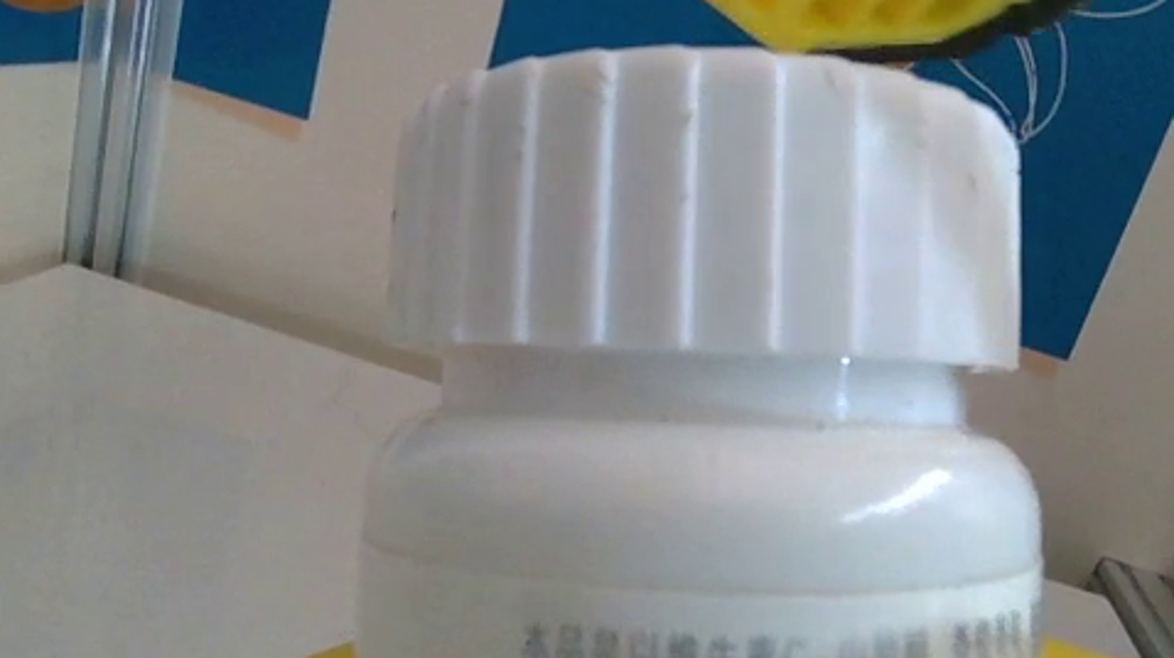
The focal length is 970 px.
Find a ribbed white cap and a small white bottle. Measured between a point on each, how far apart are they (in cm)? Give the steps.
Ribbed white cap: pixel (725, 202), depth ~ 4.8 cm
Small white bottle: pixel (698, 575), depth ~ 4.8 cm
Difference in the image plane ~ 1.9 cm
Depth difference = 4.8 - 4.8 = 0.0 cm
Distance = sqrt(difference in the image plane**2 + depth difference**2) = sqrt(1.9**2 + 0.0**2) = 1.9 cm
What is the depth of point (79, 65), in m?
0.626
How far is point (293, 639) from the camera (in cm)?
37.4
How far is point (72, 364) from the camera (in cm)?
51.7
